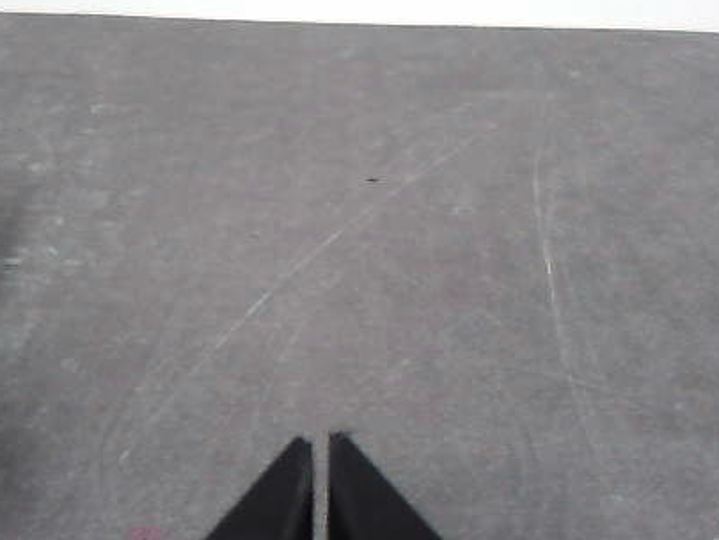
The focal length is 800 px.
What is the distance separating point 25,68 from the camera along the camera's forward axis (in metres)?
0.551

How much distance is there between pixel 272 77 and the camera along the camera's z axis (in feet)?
1.875

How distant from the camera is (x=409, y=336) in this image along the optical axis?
337 mm

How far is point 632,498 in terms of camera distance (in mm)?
274

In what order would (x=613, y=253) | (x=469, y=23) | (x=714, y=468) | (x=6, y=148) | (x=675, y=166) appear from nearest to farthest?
(x=714, y=468) < (x=613, y=253) < (x=6, y=148) < (x=675, y=166) < (x=469, y=23)

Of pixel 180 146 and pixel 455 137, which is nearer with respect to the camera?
pixel 180 146

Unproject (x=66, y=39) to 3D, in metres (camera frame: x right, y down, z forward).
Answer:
(-0.225, -0.177, 0.607)

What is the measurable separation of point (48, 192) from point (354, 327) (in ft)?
0.614

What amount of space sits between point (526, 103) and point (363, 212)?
20.0cm

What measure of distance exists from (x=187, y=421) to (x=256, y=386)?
0.102 ft

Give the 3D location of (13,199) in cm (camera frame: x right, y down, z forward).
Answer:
(-17.8, -3.6, 40.3)

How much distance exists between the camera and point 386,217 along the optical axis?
416 millimetres

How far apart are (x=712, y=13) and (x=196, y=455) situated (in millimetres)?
635

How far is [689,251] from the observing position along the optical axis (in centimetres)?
41.1

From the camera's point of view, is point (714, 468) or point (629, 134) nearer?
point (714, 468)

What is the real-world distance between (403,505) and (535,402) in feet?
0.723

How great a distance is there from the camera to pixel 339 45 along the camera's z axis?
2.110 feet

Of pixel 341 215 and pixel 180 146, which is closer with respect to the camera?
pixel 341 215

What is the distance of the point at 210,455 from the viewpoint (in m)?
0.273

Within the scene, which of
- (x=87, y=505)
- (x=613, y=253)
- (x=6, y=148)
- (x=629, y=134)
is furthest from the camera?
(x=629, y=134)

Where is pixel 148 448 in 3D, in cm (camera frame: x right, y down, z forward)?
(-7.3, 6.2, 27.4)

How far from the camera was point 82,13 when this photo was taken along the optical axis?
2.164 ft

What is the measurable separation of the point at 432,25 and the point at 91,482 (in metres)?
0.541
